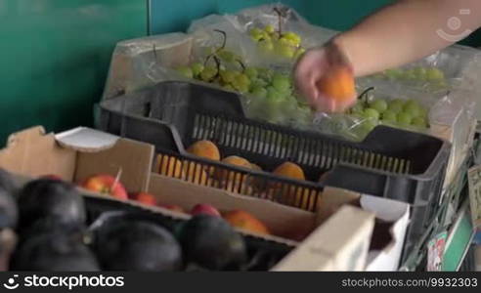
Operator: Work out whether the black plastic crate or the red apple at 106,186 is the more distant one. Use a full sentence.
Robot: In this photo, of the black plastic crate and the red apple at 106,186, the more distant one is the black plastic crate.
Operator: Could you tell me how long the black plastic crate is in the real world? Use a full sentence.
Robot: The longest visible dimension of the black plastic crate is 1.7 ft.
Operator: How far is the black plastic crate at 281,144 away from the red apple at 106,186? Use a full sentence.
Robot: The real-world distance between the black plastic crate at 281,144 and the red apple at 106,186 is approximately 1.3 ft.
